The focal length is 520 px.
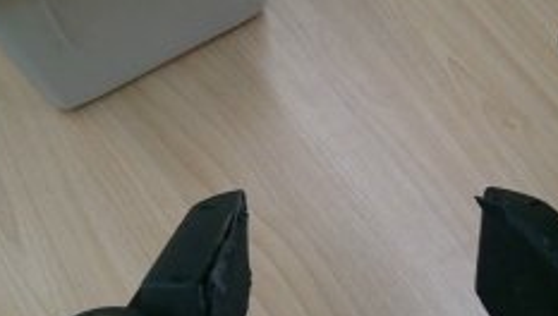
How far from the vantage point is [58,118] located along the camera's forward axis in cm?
33.3

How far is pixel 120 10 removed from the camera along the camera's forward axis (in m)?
0.284

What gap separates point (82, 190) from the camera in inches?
12.39

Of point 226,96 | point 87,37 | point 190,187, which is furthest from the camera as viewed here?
point 226,96

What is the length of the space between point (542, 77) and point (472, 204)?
11.1cm

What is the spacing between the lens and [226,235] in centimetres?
8.7

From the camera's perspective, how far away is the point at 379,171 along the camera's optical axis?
32.0cm

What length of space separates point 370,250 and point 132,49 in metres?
0.181

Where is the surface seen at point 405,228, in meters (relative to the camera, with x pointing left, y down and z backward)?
(-0.076, 0.042, -0.305)

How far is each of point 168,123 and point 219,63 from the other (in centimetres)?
5.3

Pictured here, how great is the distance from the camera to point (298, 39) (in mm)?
359

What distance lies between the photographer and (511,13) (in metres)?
0.370

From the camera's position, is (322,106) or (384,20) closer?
(322,106)

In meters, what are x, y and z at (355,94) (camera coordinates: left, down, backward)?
(-0.051, -0.041, -0.341)

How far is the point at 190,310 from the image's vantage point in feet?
0.229

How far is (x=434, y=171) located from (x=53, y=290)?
23.1 centimetres

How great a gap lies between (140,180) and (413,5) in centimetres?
22.2

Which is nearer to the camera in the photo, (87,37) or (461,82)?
(87,37)

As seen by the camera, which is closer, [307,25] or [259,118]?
[259,118]

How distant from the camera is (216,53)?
0.353m

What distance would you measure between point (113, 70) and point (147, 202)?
81 mm

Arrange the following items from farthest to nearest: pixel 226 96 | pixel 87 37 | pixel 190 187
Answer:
pixel 226 96 > pixel 190 187 > pixel 87 37

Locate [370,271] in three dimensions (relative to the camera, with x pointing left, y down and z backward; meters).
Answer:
(-0.053, 0.066, -0.294)
